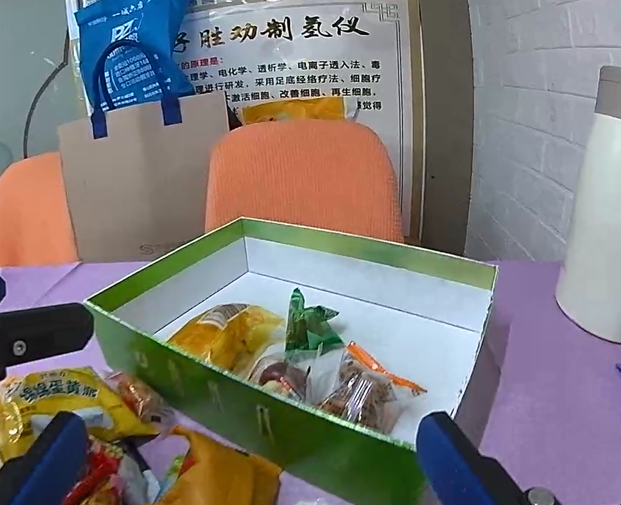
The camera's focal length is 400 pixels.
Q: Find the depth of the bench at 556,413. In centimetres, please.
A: 23
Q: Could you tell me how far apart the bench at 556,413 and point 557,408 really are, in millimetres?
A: 6
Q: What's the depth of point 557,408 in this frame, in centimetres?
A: 24
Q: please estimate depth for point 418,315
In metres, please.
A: 0.36
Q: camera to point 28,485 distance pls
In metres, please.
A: 0.06
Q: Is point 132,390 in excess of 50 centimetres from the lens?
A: No.
